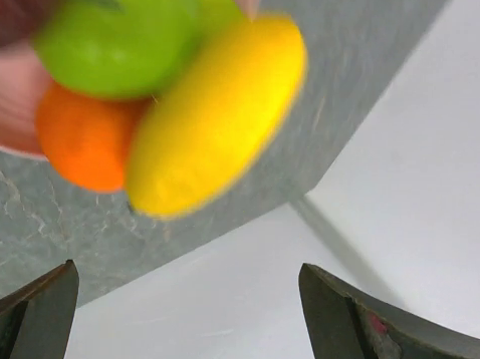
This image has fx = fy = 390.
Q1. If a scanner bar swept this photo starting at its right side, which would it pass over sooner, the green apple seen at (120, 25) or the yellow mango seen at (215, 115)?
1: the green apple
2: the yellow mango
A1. 2

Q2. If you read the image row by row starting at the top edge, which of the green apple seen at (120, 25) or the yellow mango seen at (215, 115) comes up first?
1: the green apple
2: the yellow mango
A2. 1

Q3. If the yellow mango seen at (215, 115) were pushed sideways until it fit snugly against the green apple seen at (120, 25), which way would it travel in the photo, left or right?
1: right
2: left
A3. 2

